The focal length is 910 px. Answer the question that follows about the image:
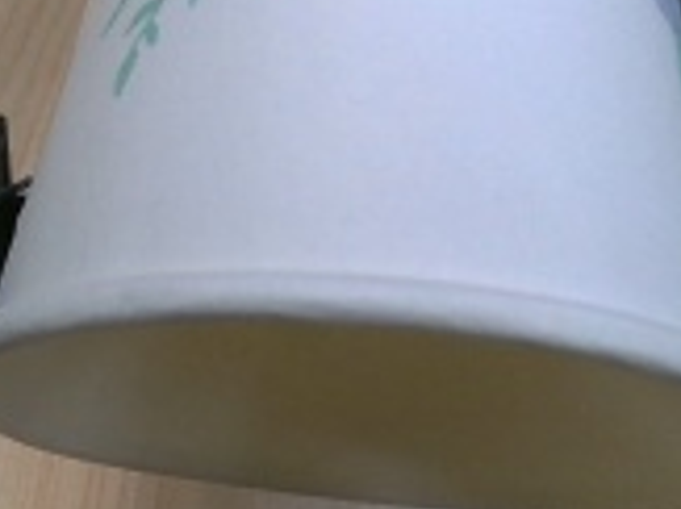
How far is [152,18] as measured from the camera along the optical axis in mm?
69

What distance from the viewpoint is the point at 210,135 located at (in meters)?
0.061

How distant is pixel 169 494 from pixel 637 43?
0.166 m

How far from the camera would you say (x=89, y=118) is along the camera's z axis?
0.069 meters

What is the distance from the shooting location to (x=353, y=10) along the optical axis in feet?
0.206

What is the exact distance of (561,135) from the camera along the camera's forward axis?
0.062 meters

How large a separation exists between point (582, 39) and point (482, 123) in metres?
0.013

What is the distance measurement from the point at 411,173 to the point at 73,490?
0.167 m

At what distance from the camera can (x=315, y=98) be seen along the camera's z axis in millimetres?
60

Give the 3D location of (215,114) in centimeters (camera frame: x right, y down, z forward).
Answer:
(-0.9, -1.0, 6.1)

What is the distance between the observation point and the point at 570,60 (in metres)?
0.065

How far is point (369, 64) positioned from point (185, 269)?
0.018 m

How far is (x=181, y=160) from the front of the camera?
0.061 meters

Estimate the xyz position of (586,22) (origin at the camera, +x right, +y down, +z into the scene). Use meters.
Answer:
(0.018, -0.017, 0.068)

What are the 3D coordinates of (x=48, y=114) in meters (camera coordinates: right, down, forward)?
(-0.084, -0.040, 0.251)

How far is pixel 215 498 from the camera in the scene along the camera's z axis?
0.212 m

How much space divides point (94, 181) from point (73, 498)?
153 millimetres
